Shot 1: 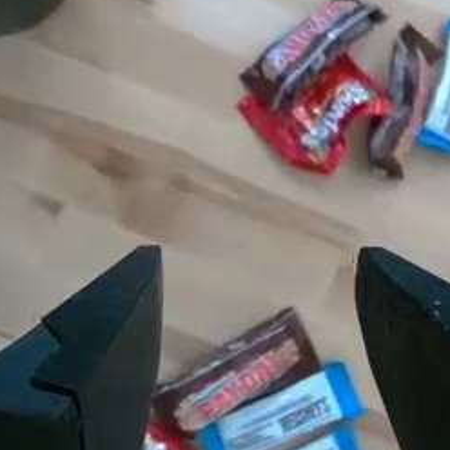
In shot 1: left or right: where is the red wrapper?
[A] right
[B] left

[A]

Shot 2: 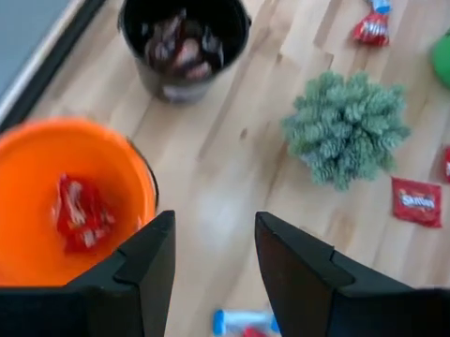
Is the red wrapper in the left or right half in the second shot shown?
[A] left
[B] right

[A]

